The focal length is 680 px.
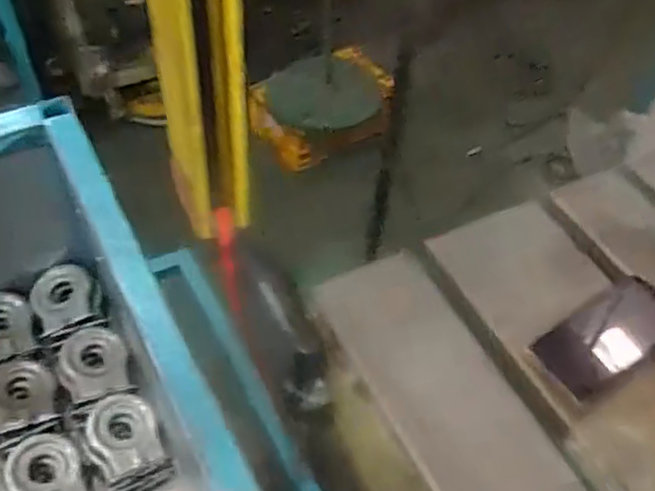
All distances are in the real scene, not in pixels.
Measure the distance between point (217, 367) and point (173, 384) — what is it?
0.503 m

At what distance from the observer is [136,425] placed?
3.188 ft

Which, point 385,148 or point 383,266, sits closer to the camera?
point 383,266

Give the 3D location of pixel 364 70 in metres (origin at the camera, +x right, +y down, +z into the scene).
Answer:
(0.111, -0.522, 2.021)

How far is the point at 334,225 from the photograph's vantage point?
2.389 meters

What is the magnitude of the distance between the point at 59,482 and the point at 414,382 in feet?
1.730

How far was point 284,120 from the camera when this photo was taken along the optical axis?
2137 mm

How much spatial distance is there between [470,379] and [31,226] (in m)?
0.730

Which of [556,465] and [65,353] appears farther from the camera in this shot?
[65,353]

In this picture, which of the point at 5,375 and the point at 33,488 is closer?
the point at 33,488

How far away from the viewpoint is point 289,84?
6.754ft

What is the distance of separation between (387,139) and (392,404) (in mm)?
1640

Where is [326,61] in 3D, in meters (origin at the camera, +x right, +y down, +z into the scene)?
(-0.004, -0.554, 2.041)

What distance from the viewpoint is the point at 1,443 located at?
3.044 feet

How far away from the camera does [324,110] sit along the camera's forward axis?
212.4 cm

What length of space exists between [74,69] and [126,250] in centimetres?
146.3

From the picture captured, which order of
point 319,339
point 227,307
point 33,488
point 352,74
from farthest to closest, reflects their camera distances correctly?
1. point 352,74
2. point 227,307
3. point 33,488
4. point 319,339

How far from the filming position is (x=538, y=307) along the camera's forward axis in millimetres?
687

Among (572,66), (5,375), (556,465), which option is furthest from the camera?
(572,66)

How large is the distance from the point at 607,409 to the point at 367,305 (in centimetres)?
23.1

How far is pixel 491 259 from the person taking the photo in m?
0.704

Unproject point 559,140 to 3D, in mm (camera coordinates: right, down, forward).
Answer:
(765, -347, 2242)

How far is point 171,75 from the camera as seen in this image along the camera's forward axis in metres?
0.538
